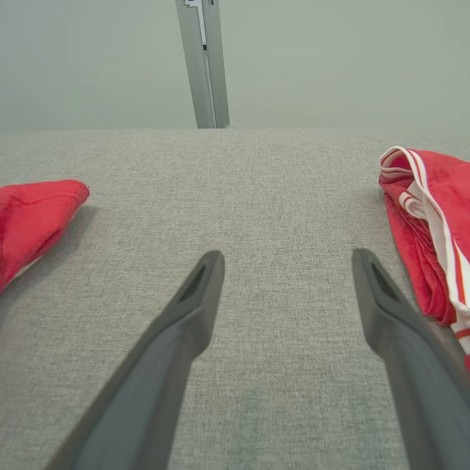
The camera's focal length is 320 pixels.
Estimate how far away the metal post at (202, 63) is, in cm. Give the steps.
True size ≈ 7.4 cm
Opposite edges: (186, 65), (223, 62)
Size in pixels = √((223 - 186)² + (65 - 62)²) = 37 px
Depth = focal length × true size / size in pixels = 320 × 7.4 / 37 = 64.0 cm
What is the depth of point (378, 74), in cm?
65.8
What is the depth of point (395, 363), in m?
0.073
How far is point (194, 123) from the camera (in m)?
0.716
